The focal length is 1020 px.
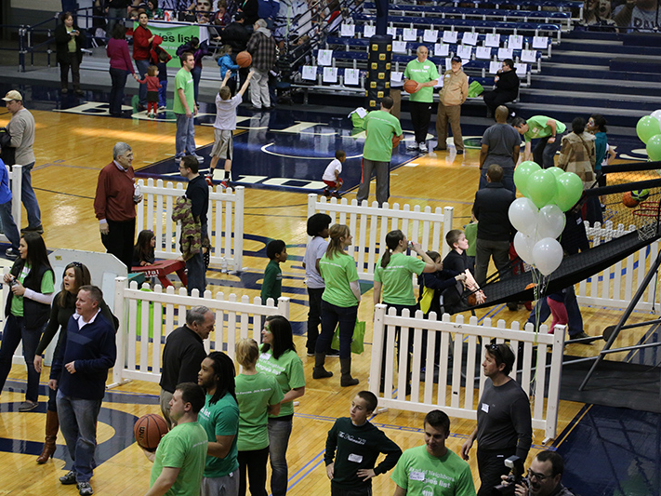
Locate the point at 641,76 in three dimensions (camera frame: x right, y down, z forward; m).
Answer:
(7.63, -4.19, 25.14)

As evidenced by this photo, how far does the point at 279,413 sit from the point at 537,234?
294cm

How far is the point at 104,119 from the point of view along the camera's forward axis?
22.8 m

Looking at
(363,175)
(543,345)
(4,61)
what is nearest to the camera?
(543,345)

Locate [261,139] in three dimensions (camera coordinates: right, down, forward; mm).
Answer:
(-1455, -2300, 21593)

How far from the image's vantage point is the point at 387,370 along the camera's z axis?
8890 mm

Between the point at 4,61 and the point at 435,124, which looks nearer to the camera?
the point at 435,124

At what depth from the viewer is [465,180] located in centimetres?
1792

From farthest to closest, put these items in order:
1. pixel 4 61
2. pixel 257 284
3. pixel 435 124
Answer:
1. pixel 4 61
2. pixel 435 124
3. pixel 257 284

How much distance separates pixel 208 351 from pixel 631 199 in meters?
5.50

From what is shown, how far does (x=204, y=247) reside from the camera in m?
11.4

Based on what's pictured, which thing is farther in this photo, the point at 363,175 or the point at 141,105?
the point at 141,105

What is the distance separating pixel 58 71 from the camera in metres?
29.4

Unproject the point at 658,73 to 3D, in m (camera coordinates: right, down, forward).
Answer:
(8.09, -4.31, 25.29)

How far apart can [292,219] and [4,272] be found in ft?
20.7

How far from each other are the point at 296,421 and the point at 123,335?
187cm

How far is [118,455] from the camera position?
311 inches

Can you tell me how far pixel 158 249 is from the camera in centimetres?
1329

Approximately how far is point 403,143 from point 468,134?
1734mm

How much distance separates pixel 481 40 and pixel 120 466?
2074 cm

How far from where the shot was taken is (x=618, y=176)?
1784 cm

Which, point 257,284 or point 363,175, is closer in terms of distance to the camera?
point 257,284

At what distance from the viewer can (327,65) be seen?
26.2 metres
